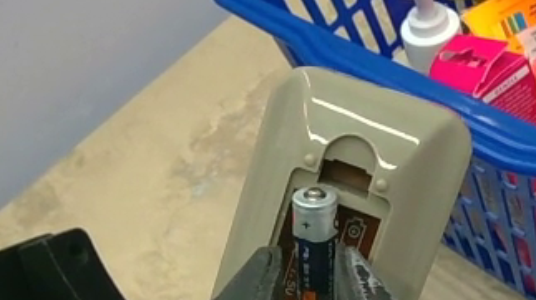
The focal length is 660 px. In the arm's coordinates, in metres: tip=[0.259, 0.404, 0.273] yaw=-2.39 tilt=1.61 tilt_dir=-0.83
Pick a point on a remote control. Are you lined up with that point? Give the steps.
Remote control: at (419, 174)
Spot straight below the gripper: (305, 260)
Error right in the picture ≈ 0.029 m
Error up in the picture ≈ 0.009 m
Picture right, in the arm's axes = (cos(yaw), sin(yaw)) = (cos(-2.39), sin(-2.39)) = (-0.731, -0.683)
Picture up, in the arm's axes = (-sin(yaw), cos(yaw)) = (0.683, -0.731)
Move = error right × picture right + error up × picture up = 0.029 × (-0.731, -0.683) + 0.009 × (0.683, -0.731) = (-0.015, -0.026) m
Goal = tip + move = (0.259, 0.404) + (-0.015, -0.026) = (0.244, 0.378) m
Length of the move = √((-0.015)² + (-0.026)²) = 0.030 m
Lined up (within 0.02 m)? 0.030 ≥ 0.02, so no
